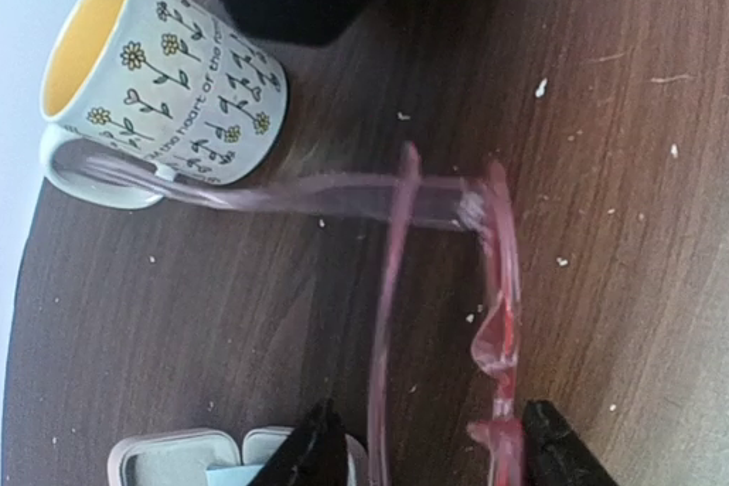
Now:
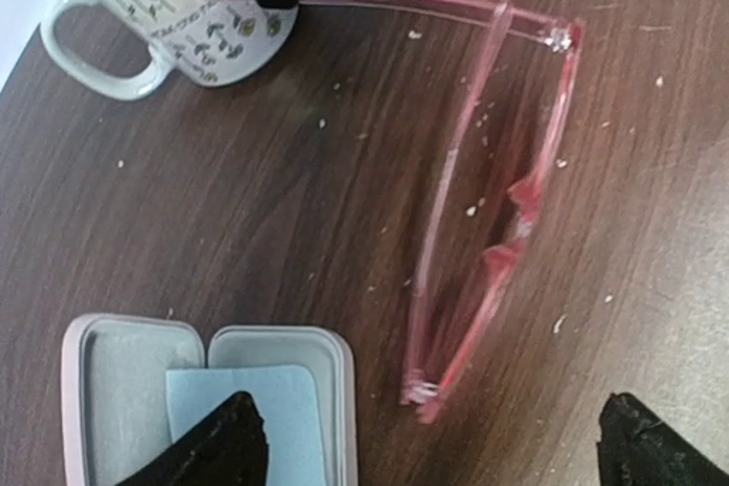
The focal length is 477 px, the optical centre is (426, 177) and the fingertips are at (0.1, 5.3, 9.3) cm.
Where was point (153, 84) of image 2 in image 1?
[162, 192]
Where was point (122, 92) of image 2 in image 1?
[134, 203]
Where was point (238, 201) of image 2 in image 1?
[255, 304]
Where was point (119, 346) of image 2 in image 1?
[159, 458]
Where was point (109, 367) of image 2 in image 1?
[152, 476]
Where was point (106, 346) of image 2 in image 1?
[147, 460]
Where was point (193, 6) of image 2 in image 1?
[170, 131]
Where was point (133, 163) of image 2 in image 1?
[163, 260]
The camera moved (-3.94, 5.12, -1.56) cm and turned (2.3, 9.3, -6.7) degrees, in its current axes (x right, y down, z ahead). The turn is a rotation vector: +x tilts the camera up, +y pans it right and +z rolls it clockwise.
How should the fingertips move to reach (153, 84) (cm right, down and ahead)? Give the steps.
Same point in image 1: (162, 192)
Lens distortion: noticeable, but triangulation still works here
With the camera's turn undone = (162, 192) rotated by (-2.3, -9.3, 6.7) degrees = (49, 175)
Disparity in x = 49 - 153 = -104 px
Pixels from centre = 49 - 426 = -377 px
Depth = (focal length · move right - pixels from centre · move ahead) / disparity = (477 · (-3.94) - (-377) · (-1.56)) / (-104) = (-1879.38 - 588.12) / (-104) = -2467.5 / (-104) = 23.7 cm
Right of the camera ≈ -15.5 cm
Down from the camera ≈ -5.3 cm
From the fingertips = (right, down, depth) - fingertips = (-15.5, -5.3, 23.7) - (0.1, 5.3, 9.3) = (-15.6, -10.6, 14.4) cm
Between the fingers? no
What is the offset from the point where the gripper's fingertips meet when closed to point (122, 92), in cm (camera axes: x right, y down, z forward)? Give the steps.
Same point in image 1: (134, 203)
Lens distortion: noticeable, but triangulation still works here
With the camera's turn undone = (134, 203) rotated by (-2.3, -9.3, 6.7) degrees = (12, 183)
Disparity in x = 12 - 122 = -110 px
Pixels from centre = 12 - 426 = -414 px
Depth = (focal length · move right - pixels from centre · move ahead) / disparity = (477 · (-3.94) - (-414) · (-1.56)) / (-110) = (-1879.38 - 645.84) / (-110) = -2525.22 / (-110) = 23.0 cm
Right of the camera ≈ -17.2 cm
Down from the camera ≈ -4.8 cm
From the fingertips = (right, down, depth) - fingertips = (-17.2, -4.8, 23.0) - (0.1, 5.3, 9.3) = (-17.3, -10.1, 13.7) cm
Between the fingers? no
